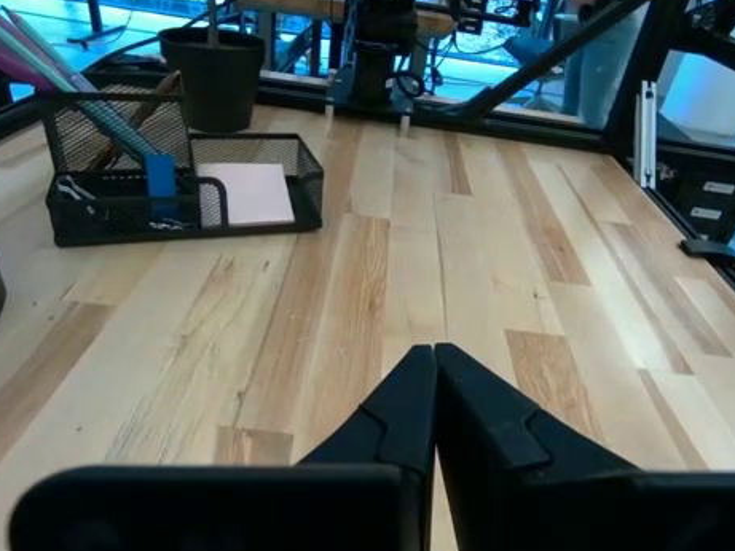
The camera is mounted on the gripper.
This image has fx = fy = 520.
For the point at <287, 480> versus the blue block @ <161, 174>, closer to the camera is the point at <287, 480>.
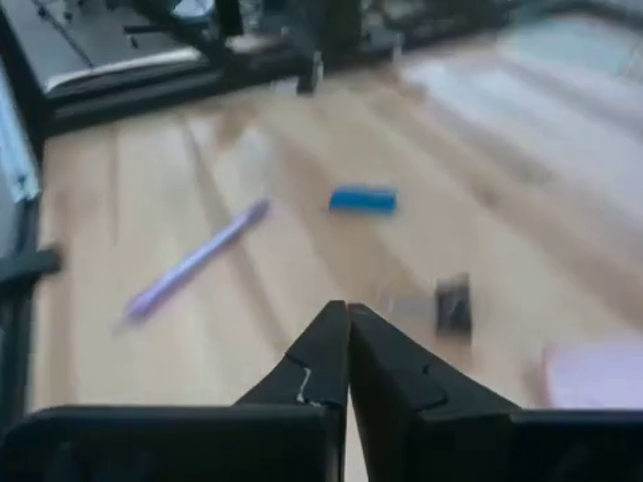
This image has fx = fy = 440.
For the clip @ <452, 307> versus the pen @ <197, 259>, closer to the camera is the clip.
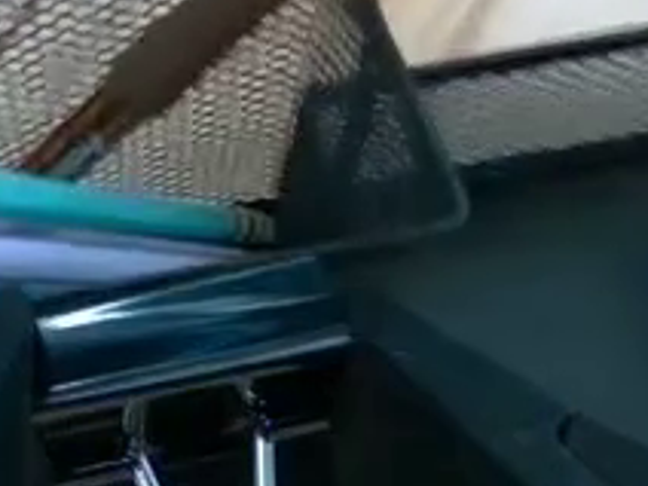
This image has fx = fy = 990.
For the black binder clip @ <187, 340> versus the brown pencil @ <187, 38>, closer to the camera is the black binder clip.
